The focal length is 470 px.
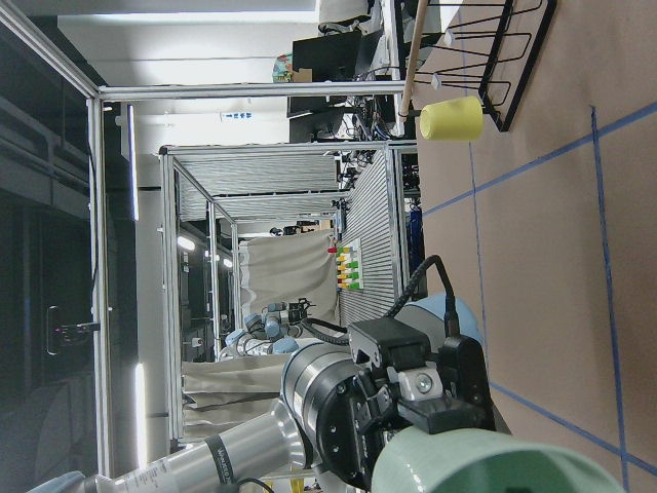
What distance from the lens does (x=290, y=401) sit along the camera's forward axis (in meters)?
0.431

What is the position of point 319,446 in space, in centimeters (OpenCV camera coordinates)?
(-0.8, 15.4, 36.3)

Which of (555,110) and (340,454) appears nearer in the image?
(340,454)

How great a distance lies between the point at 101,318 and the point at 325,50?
5.073 ft

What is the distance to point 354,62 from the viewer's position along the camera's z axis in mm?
2287

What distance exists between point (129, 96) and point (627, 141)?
1255 mm

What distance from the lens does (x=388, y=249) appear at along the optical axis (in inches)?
84.08

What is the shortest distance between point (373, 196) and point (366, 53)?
0.688 meters

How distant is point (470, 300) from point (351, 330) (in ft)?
2.414

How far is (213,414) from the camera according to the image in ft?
6.274

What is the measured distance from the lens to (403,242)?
202.3 cm

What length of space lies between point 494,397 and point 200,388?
4.244 feet

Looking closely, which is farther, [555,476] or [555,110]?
[555,110]

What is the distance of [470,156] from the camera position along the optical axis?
3.325 feet

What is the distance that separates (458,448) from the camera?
232 millimetres

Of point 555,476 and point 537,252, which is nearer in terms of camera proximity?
point 555,476

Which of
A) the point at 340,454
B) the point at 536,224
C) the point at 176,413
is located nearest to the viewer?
the point at 340,454

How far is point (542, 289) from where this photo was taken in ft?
2.477

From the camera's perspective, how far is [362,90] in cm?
138.3

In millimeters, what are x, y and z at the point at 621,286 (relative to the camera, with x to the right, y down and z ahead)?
(352, 50, 572)

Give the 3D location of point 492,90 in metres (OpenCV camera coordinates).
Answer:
(0.304, -0.288, 0.888)

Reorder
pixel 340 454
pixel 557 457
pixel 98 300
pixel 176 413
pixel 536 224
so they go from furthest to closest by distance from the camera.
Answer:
1. pixel 176 413
2. pixel 98 300
3. pixel 536 224
4. pixel 340 454
5. pixel 557 457

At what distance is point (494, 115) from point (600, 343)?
0.448 meters
